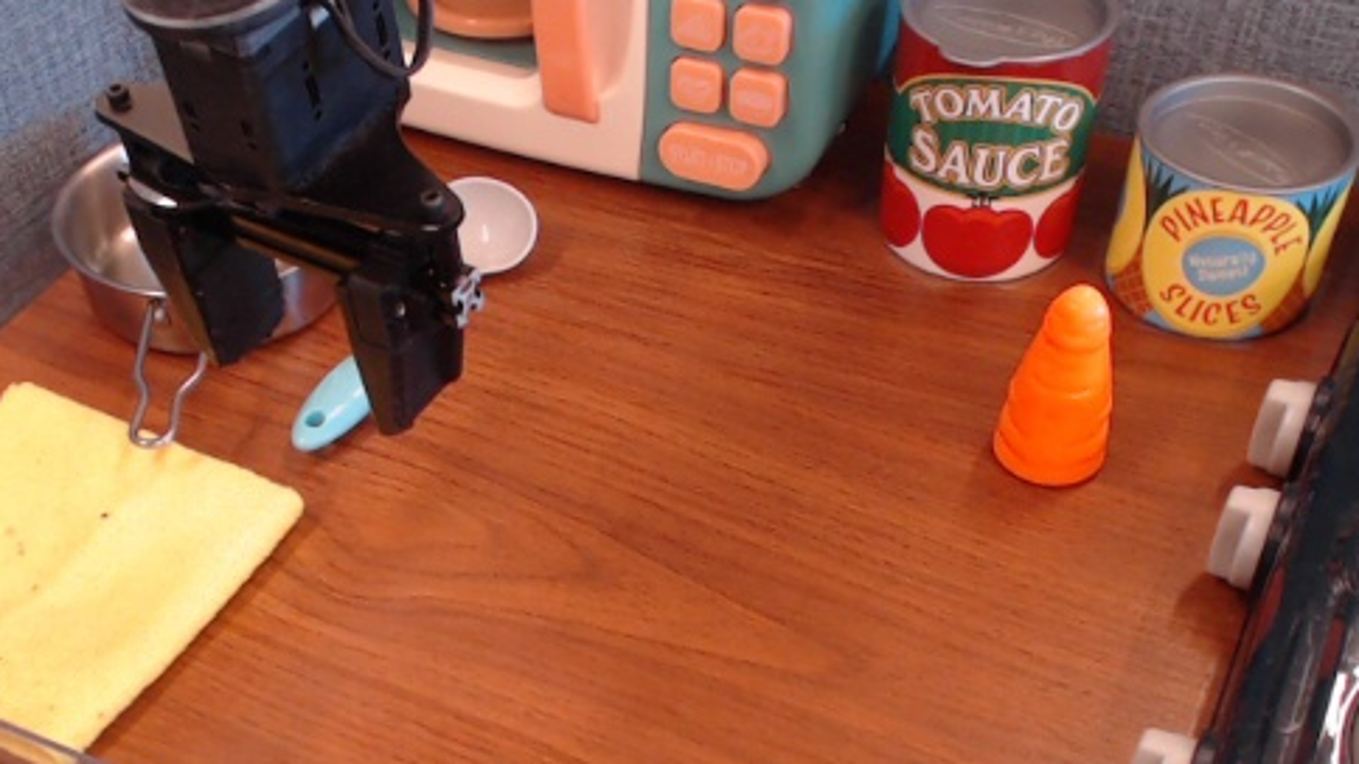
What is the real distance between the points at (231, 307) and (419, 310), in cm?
7.0
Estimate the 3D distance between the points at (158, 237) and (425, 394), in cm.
7.2
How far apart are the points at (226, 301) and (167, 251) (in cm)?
2.3
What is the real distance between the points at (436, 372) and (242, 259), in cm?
5.8
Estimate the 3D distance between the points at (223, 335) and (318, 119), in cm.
8.0
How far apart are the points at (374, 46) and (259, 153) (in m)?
0.036
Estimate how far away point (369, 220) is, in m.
0.358
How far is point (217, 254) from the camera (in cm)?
41.6
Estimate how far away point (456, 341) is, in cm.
40.3
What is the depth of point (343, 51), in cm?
36.1
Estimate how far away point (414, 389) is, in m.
0.390
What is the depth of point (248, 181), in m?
0.367
